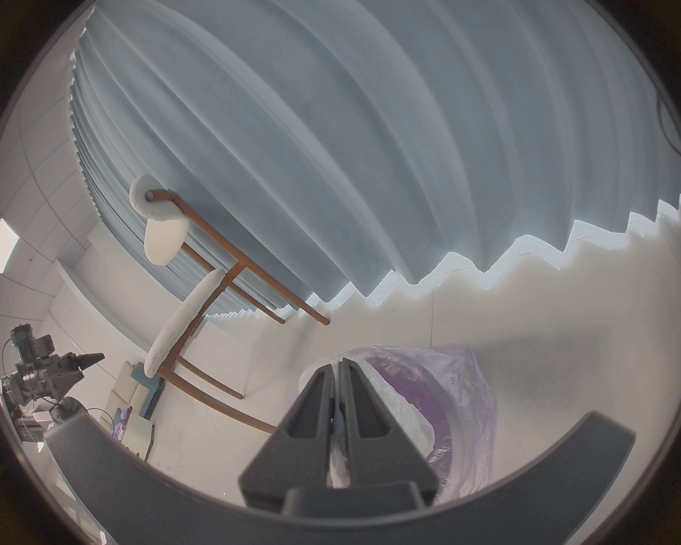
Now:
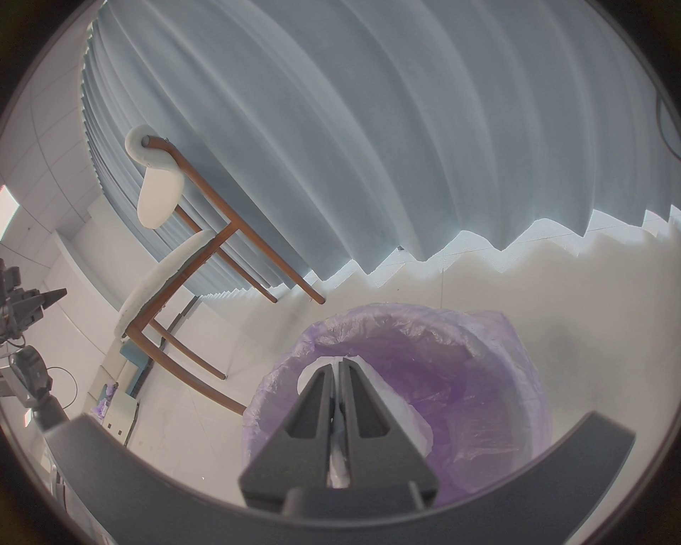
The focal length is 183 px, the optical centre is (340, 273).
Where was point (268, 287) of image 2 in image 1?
[275, 309]
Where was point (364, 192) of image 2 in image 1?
[357, 225]
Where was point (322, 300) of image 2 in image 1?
[327, 321]
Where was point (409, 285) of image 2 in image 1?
[403, 305]
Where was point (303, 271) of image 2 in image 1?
[306, 294]
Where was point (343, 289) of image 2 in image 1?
[345, 309]
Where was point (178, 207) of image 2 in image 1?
[184, 244]
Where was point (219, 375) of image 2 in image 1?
[235, 395]
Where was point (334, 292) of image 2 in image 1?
[337, 312]
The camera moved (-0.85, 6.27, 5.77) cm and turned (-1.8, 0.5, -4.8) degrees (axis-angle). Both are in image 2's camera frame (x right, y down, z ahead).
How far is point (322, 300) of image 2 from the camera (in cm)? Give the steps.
Same point in image 1: (327, 321)
Lens distortion: small
With the camera's turn undone = (327, 321) rotated by (1.8, -0.5, 4.8) degrees = (322, 314)
Disparity in y = 314 - 300 = 14 px
Pixels from centre = 314 - 273 = 41 px
Depth = (focal length · move down - pixels from centre · move ahead) / disparity = (183 · 6.27 - 41 · 5.77) / 14 = (1147.41 - 236.57) / 14 = 910.84 / 14 = 65.1 cm
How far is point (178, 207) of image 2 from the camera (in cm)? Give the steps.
Same point in image 1: (184, 244)
Lens distortion: too large to triangulate
Estimated depth ≈ 54.2 cm
